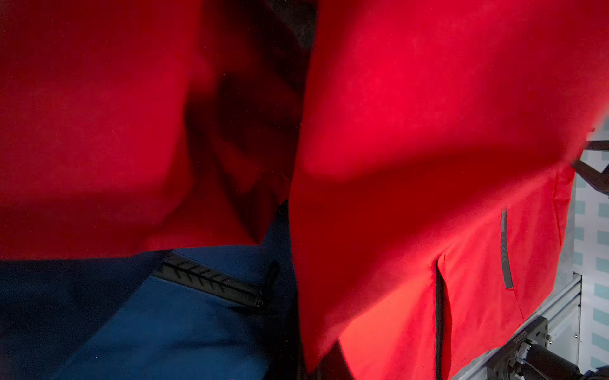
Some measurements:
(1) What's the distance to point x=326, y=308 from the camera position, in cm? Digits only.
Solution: 8.0
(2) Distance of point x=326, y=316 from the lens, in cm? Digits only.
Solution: 7.7
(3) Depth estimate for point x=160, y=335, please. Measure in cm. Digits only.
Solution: 12.6
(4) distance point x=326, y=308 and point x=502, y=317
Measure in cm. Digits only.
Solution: 40.5
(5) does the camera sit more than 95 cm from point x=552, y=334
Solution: No.
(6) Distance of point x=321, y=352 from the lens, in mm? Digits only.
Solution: 63
